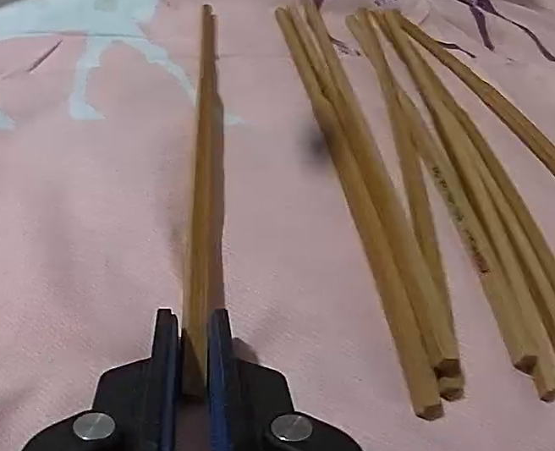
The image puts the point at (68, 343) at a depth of 12.1cm.
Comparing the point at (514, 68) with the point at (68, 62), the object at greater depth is the point at (514, 68).
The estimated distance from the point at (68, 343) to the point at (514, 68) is 26.7cm.
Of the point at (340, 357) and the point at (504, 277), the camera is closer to the point at (340, 357).
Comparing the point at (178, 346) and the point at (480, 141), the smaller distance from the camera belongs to the point at (178, 346).
